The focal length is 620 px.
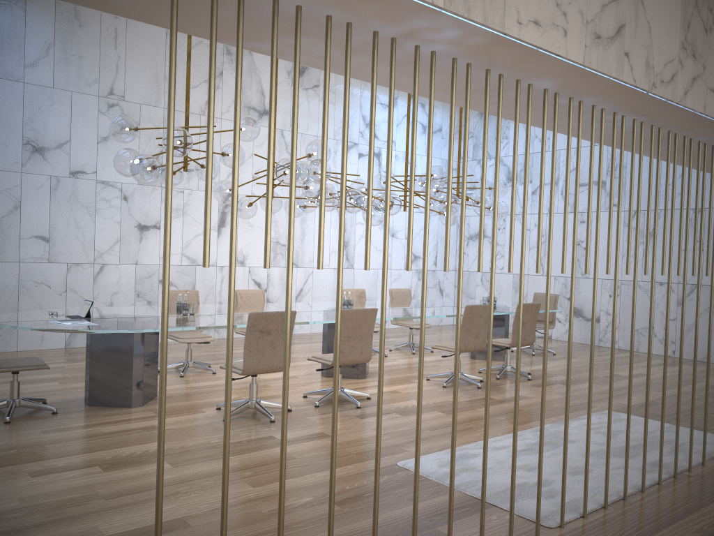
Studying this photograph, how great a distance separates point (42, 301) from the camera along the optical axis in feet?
29.1

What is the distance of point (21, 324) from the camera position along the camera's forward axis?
17.1ft

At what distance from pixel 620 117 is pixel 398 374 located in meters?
4.76

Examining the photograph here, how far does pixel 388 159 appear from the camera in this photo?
103 inches

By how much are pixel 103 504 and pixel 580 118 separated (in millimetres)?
3570

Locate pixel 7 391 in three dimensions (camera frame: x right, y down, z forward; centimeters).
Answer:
(-357, 126, 631)

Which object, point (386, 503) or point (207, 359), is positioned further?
point (207, 359)

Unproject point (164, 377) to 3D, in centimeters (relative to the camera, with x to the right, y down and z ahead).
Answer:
(-63, 36, 204)

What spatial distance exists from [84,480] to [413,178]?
2.99m

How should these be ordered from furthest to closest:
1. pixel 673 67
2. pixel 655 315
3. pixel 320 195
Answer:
pixel 655 315 → pixel 673 67 → pixel 320 195

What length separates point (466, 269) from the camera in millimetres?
14056

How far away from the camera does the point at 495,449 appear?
194 inches

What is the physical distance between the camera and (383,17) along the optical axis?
2518mm

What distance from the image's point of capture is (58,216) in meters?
8.94

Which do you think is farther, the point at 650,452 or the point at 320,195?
the point at 650,452

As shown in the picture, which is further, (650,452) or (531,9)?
(650,452)

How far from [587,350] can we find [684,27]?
26.3 feet

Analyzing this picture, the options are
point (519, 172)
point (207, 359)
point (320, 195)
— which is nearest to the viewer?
point (320, 195)

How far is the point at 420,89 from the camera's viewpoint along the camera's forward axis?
11.8 feet

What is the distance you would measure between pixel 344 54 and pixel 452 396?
15.5 feet

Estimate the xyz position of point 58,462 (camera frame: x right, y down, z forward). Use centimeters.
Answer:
(-209, 136, 433)

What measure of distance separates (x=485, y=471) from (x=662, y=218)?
9031 millimetres

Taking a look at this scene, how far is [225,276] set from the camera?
34.9 ft
